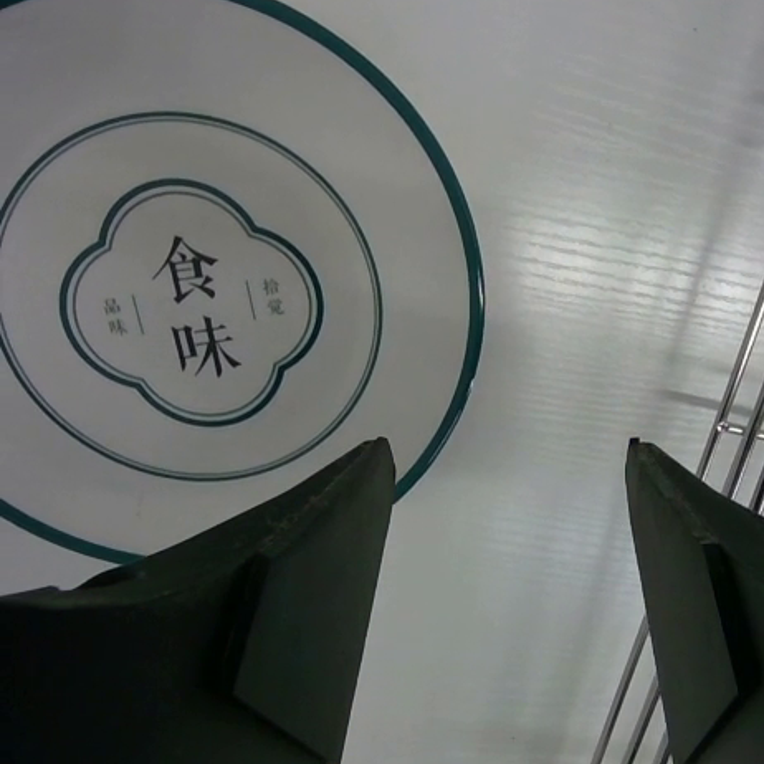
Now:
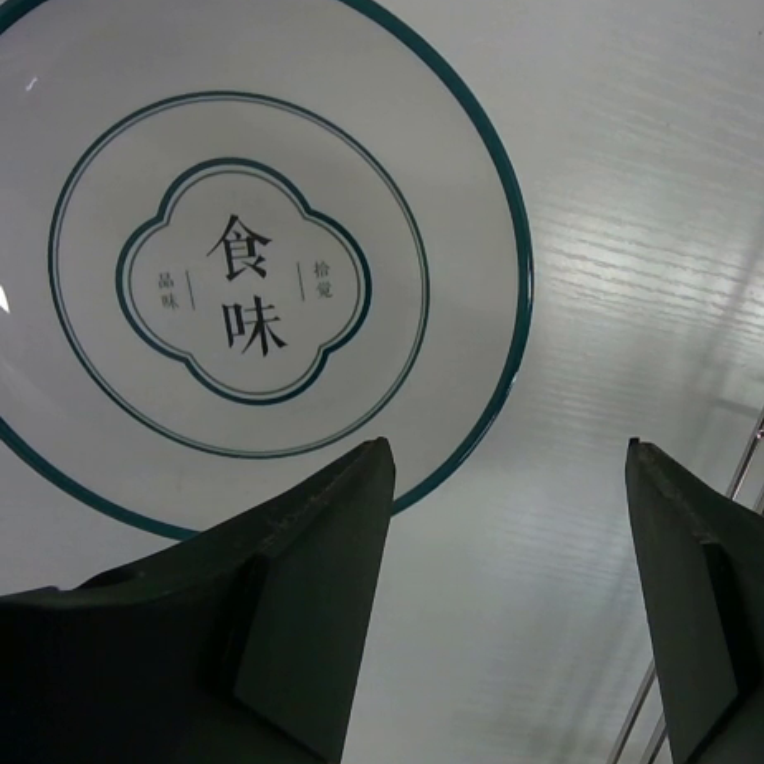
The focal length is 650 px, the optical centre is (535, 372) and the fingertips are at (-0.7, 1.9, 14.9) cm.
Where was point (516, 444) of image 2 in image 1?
[479, 449]
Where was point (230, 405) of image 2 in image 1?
[186, 429]
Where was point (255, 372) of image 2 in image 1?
[210, 394]
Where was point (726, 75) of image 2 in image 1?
[667, 72]
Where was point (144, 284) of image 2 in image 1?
[90, 310]
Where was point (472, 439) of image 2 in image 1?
[433, 447]
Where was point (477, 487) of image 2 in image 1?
[443, 494]
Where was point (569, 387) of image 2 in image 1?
[529, 390]
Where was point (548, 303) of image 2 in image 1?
[503, 307]
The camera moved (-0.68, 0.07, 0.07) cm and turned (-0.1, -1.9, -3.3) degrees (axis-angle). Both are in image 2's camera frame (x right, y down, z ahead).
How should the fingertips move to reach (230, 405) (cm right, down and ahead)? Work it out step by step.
In image 1: (186, 429)
Lens distortion: small
Corrected for the turn = (186, 429) rotated by (0.1, 1.9, 3.3) degrees = (211, 408)
Shift in x = 211 - 230 = -19 px
Pixels from centre = 211 - 535 = -324 px
Depth = (focal length × move right - pixels from centre × move ahead) / shift = (650 × (-0.68) - (-324) × 0.07) / (-19) = (-442 - (-22.68)) / (-19) = -419.32 / (-19) = 22.1 cm
Right of the camera = (x - centre x) × depth / focal length = (230 - 535) × 22.1 / 650 = -10.4 cm
Down from the camera = (y - centre y) × depth / focal length = (405 - 372) × 22.1 / 650 = 1.1 cm
From the fingertips = (right, down, depth) - fingertips = (-10.4, 1.1, 22.1) - (-0.7, 1.9, 14.9) = (-9.7, -0.8, 7.2) cm
Is that point where the fingertips would close? no
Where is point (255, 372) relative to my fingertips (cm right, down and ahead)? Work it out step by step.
In image 1: (210, 394)
Lens distortion: small
Corrected for the turn = (210, 394) rotated by (0.1, 1.9, 3.3) degrees = (236, 375)
Shift in x = 236 - 255 = -19 px
Pixels from centre = 236 - 535 = -299 px
Depth = (focal length × move right - pixels from centre × move ahead) / shift = (650 × (-0.68) - (-299) × 0.07) / (-19) = (-442 - (-20.93)) / (-19) = -421.07 / (-19) = 22.2 cm
Right of the camera = (x - centre x) × depth / focal length = (255 - 535) × 22.2 / 650 = -9.6 cm
Down from the camera = (y - centre y) × depth / focal length = (372 - 372) × 22.2 / 650 = 0.0 cm
From the fingertips = (right, down, depth) - fingertips = (-9.6, 0.0, 22.2) - (-0.7, 1.9, 14.9) = (-8.9, -1.9, 7.3) cm
Is that point where the fingertips would close? no
